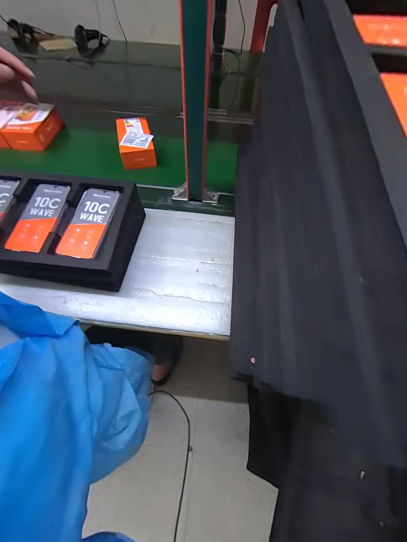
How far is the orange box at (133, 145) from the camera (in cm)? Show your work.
Edges: (132, 117), (139, 169)
Real size across the view ≈ 16.5 cm
Size in the image = √((139 − 132)² + (169 − 117)²) = 52 px
Focal length ≈ 210 px
Depth = focal length × real size ÷ size in the image = 210 × 16.5 ÷ 52 = 66.6 cm
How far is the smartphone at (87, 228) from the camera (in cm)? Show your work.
Edges: (103, 189), (73, 257)
Real size across the view ≈ 15.6 cm
Size in the image = √((103 − 73)² + (257 − 189)²) = 74 px
Depth = focal length × real size ÷ size in the image = 210 × 15.6 ÷ 74 = 44.3 cm
